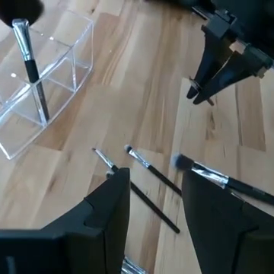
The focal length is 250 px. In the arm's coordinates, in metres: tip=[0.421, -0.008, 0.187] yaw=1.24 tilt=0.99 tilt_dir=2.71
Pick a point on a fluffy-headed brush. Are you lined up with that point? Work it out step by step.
Fluffy-headed brush: at (29, 56)
Where the gripper would land if lowered straight down: (123, 259)
Error right in the picture: about -0.124 m
Error up in the picture: about 0.194 m
Picture right, in the arm's axes = (cos(yaw), sin(yaw)) = (cos(1.24), sin(1.24)) = (0.325, 0.946)
Picture up, in the arm's axes = (-sin(yaw), cos(yaw)) = (-0.946, 0.325)
Move = error right * picture right + error up * picture up = -0.124 * (0.325, 0.946) + 0.194 * (-0.946, 0.325) = (-0.224, -0.054) m
Goal = tip + move = (0.421, -0.008) + (-0.224, -0.054) = (0.197, -0.062) m
Length of the move = sqrt((-0.224)^2 + (-0.054)^2) = 0.230 m
Lined up (within 0.02 m)? 0.230 >= 0.02, so no
